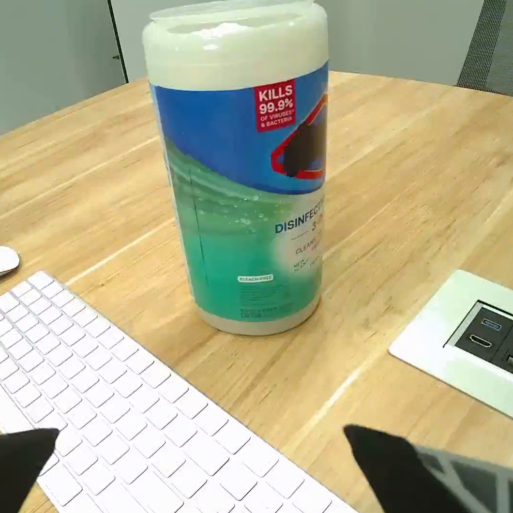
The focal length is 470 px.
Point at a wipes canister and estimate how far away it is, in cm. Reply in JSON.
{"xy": [238, 67], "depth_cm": 23.0}
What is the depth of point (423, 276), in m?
0.384
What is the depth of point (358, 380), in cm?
31.6
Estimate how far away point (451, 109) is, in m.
0.640
